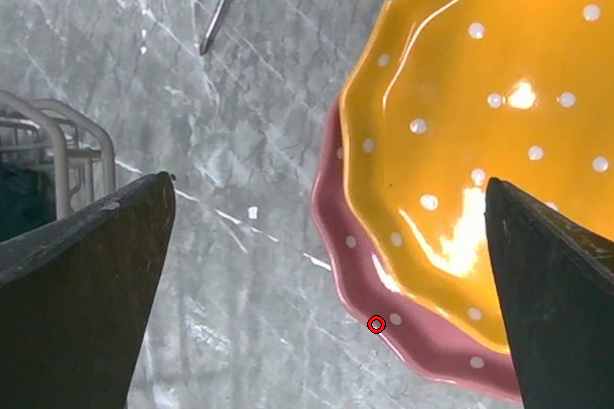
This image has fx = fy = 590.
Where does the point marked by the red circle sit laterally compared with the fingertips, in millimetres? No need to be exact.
18 right
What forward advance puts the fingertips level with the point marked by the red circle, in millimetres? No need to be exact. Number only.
25
